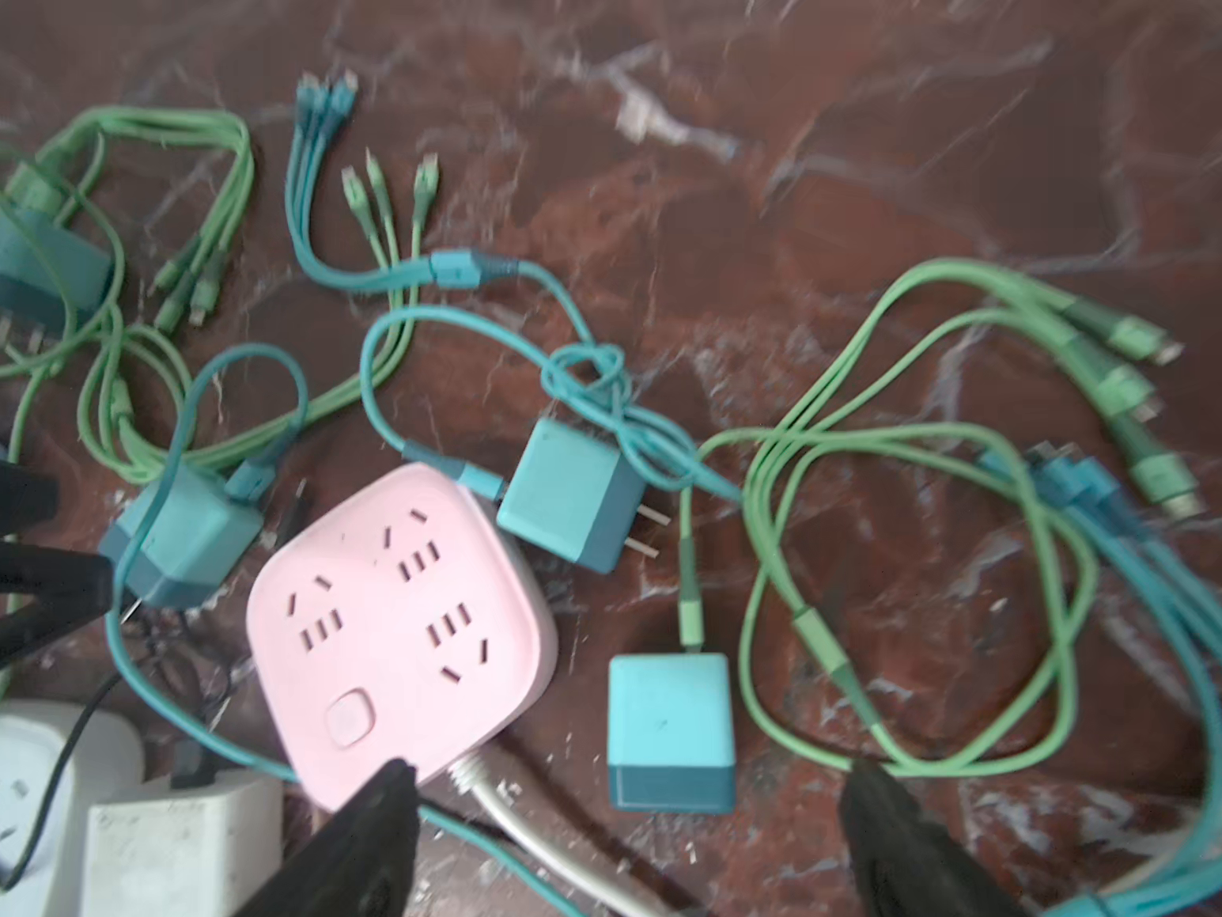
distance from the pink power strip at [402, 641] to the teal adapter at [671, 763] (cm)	10.1
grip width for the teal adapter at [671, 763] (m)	0.040
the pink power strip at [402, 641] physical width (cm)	10.3
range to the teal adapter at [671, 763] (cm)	17.2
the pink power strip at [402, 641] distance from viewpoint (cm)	19.1
